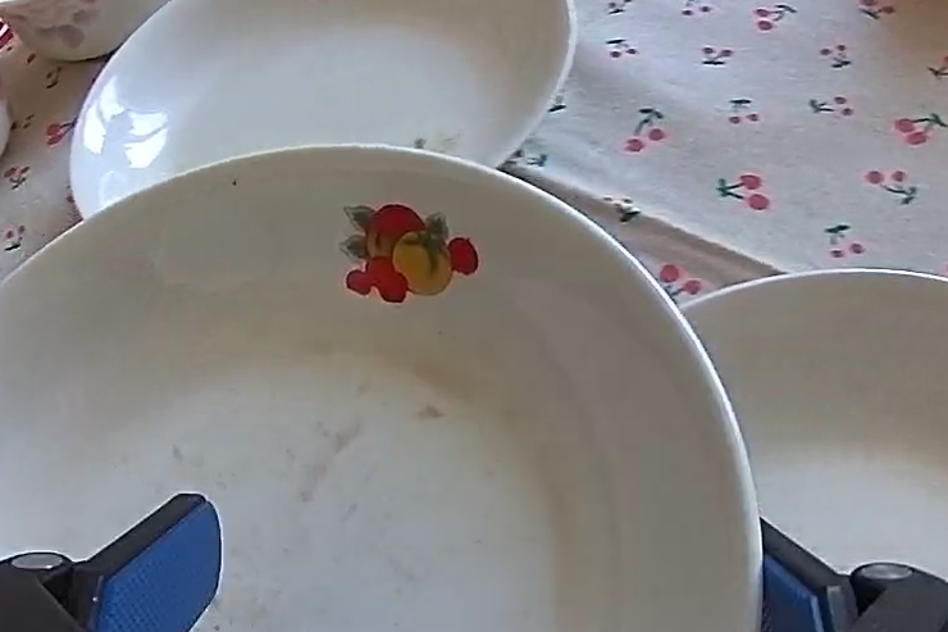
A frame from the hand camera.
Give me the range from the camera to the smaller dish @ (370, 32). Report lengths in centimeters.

37.3cm

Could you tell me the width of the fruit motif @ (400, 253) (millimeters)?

16mm

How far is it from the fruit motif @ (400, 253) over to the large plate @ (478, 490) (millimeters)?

45mm

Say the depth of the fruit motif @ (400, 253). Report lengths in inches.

6.8in

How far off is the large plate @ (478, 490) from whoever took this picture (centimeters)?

15.8cm

